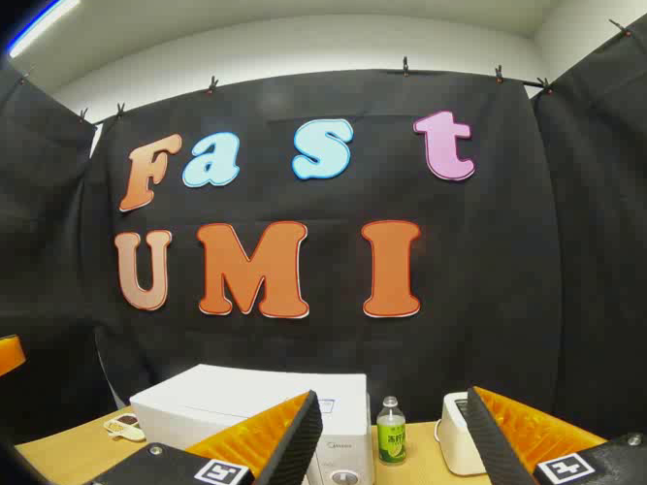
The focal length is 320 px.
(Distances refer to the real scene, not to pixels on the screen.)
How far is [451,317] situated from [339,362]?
341 millimetres

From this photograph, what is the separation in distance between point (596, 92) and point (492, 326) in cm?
93.9

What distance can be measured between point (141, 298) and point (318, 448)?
0.831 meters

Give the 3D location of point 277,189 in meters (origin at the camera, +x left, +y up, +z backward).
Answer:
(0.140, 0.178, -0.911)

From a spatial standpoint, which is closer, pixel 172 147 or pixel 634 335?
pixel 634 335

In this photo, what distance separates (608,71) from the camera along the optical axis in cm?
50.5

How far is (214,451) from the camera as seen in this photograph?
0.086 m

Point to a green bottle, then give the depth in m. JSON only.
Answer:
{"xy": [392, 431], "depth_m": 0.483}

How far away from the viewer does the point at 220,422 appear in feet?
1.184

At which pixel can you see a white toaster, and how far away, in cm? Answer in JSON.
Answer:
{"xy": [457, 445], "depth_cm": 41.0}

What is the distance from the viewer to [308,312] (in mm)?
831

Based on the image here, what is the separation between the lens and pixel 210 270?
0.892 m

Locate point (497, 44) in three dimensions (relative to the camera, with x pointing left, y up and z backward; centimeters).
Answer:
(-79.5, 118.3, -108.5)

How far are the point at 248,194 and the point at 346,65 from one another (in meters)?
0.841

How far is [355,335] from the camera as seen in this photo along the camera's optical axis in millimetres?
802

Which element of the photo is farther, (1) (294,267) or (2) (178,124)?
(2) (178,124)

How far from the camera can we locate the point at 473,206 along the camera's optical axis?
0.817 meters

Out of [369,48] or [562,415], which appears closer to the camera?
[562,415]

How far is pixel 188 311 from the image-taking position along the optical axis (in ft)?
2.918
